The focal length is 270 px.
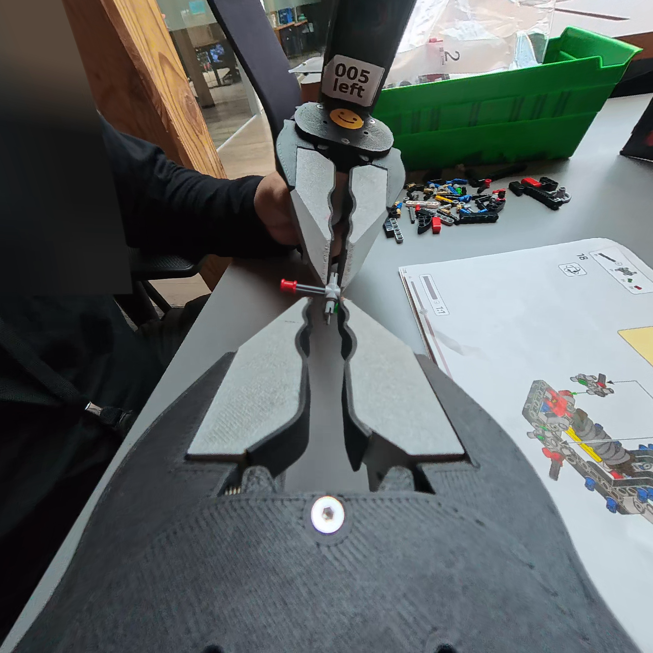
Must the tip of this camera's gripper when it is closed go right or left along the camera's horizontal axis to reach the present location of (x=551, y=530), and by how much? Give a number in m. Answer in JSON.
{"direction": "right", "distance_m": 0.043}

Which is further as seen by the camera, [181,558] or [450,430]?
[450,430]

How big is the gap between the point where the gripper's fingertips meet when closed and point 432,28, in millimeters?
472

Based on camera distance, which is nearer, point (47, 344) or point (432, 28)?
point (47, 344)

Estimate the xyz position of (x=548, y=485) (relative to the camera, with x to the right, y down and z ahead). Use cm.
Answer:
(11.3, 8.1, 14.0)

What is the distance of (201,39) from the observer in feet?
12.30

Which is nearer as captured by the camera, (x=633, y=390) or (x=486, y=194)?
(x=633, y=390)

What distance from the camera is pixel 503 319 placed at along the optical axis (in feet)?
0.71

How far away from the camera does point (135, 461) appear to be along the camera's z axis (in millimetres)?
62

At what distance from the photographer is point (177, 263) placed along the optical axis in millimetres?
383

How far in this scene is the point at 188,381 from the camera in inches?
9.05

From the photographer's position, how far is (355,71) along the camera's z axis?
187 mm

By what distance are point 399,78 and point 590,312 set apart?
0.39 m

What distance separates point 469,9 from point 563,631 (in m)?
0.60

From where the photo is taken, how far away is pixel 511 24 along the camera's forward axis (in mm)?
367

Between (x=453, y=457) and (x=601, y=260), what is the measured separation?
29.3cm

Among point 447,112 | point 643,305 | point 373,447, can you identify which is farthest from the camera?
point 447,112

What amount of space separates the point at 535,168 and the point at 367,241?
0.36m

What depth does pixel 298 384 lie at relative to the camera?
8.3cm

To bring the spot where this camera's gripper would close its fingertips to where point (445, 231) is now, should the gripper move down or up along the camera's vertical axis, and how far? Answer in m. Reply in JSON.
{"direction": "up", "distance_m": 0.093}

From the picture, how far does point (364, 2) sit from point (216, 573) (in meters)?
0.25

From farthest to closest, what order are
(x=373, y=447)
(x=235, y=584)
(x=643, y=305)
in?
(x=643, y=305) > (x=373, y=447) > (x=235, y=584)

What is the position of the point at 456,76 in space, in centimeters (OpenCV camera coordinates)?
(18.0, -34.6, 37.9)

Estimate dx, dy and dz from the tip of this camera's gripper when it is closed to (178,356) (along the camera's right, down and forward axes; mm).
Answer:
(-135, 42, 97)

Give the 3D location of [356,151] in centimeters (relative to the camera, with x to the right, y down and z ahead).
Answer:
(2.1, -12.3, 19.2)

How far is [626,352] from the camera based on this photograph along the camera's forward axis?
18.4 centimetres

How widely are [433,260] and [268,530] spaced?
10.98 inches
